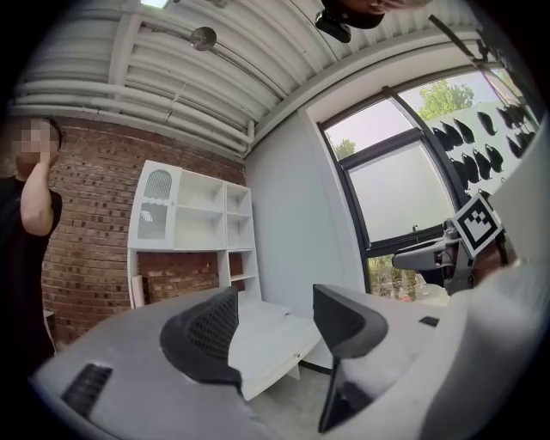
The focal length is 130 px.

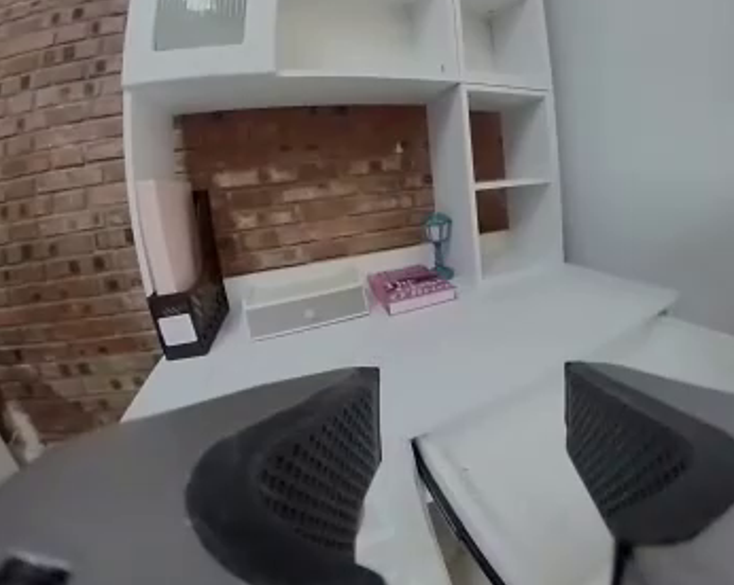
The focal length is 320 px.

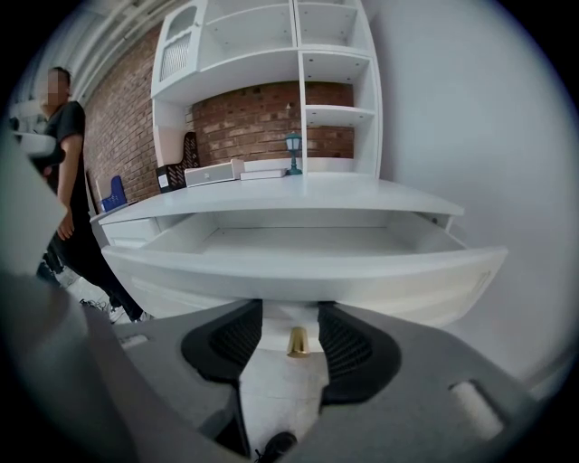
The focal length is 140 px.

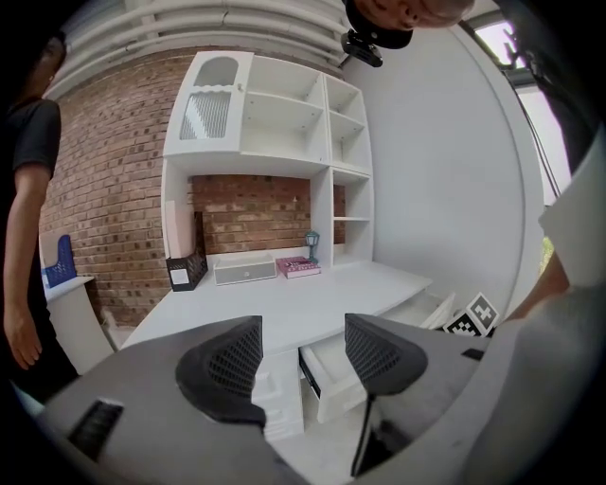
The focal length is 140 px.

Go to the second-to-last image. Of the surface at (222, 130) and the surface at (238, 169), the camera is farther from the surface at (222, 130).
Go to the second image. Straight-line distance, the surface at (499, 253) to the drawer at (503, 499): 775mm.
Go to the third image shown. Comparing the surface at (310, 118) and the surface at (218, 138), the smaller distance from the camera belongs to the surface at (310, 118).
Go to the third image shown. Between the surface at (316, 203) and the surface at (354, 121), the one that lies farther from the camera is the surface at (354, 121).
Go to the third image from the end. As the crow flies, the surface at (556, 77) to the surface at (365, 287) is 932mm.
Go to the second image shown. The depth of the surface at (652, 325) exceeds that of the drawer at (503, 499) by 119mm.
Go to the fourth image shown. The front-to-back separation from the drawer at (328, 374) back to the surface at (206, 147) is 160mm.
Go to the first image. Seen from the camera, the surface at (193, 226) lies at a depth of 1101mm.
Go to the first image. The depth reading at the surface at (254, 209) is 1607mm.
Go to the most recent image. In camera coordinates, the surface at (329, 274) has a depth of 638mm.
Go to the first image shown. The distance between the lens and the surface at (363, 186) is 1061mm.
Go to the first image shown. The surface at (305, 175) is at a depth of 1145mm.
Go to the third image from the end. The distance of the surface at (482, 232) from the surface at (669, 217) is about 628mm.
